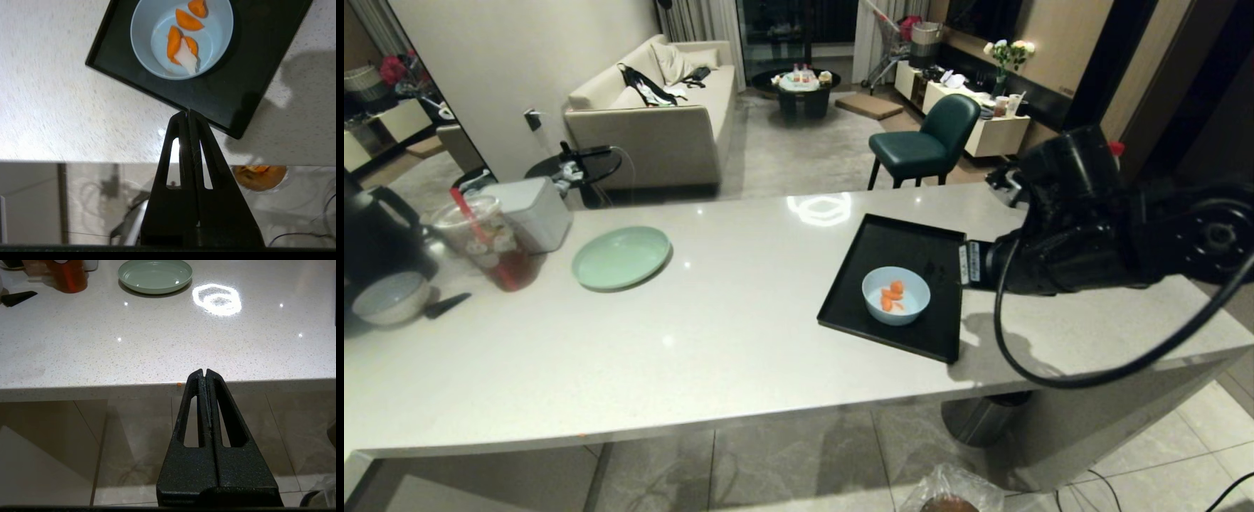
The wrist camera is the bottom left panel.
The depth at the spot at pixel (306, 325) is 49.7 cm.
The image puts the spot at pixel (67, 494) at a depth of 77.1 cm.
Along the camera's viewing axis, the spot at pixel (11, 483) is 51.9 cm out.
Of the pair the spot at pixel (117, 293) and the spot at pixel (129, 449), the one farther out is the spot at pixel (129, 449).
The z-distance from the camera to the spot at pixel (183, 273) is 63.4 cm.
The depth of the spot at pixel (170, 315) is 52.4 cm.
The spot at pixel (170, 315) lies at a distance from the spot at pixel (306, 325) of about 30.9 cm.
